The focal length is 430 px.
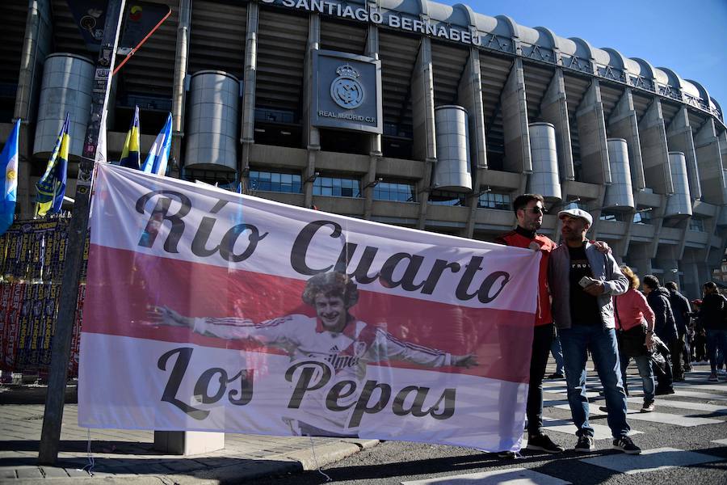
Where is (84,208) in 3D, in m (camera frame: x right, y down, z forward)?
(-2.19, -0.26, 3.36)

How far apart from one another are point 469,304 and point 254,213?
2085 millimetres

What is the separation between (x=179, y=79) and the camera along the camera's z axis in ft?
91.3

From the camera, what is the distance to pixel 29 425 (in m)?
4.34

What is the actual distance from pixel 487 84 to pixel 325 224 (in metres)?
39.6

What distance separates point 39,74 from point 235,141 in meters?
12.8

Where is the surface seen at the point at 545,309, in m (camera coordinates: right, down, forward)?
(1.71, 0.63, 4.03)

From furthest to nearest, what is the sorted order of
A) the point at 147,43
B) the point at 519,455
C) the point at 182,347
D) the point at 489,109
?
the point at 489,109
the point at 147,43
the point at 519,455
the point at 182,347

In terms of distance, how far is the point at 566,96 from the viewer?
41.8 meters

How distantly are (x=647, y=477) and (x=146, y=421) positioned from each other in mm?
3374

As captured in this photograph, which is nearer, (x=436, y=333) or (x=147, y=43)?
(x=436, y=333)

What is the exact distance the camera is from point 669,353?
748cm

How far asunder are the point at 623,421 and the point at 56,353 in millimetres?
4503

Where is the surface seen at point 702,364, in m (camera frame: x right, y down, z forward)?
(10.31, 3.70, 13.02)

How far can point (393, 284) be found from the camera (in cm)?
374

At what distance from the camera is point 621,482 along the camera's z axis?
2773mm

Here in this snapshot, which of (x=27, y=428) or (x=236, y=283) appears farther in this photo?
(x=27, y=428)

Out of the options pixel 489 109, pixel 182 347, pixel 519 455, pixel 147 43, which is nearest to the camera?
pixel 182 347

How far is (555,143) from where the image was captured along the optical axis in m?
37.1

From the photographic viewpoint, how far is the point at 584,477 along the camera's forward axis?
9.55 feet

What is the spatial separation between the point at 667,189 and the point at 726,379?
138ft

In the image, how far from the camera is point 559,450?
3.65m
